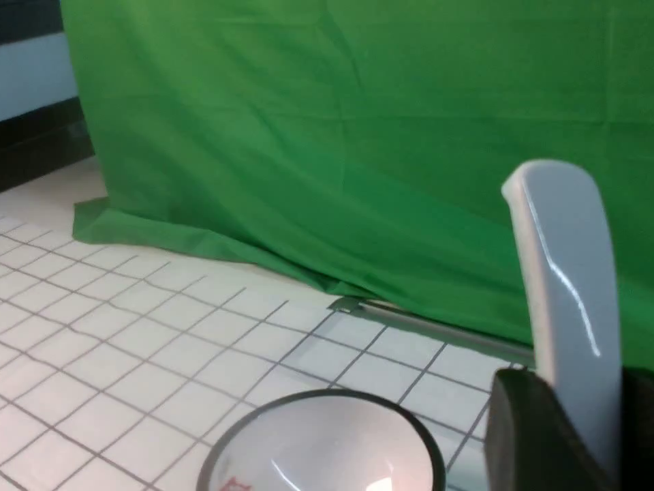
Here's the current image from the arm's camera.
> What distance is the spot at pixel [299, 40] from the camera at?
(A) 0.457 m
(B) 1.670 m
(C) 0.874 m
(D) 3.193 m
(A) 0.457 m
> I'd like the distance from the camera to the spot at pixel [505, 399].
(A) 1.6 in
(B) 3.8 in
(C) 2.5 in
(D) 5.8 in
(B) 3.8 in
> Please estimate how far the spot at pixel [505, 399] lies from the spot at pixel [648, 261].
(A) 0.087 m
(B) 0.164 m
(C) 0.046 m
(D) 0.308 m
(D) 0.308 m
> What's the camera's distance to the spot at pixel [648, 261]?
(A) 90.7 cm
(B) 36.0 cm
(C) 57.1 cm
(B) 36.0 cm
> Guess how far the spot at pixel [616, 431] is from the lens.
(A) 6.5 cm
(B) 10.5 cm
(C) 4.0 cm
(B) 10.5 cm
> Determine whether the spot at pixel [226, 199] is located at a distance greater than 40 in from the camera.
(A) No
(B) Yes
(A) No
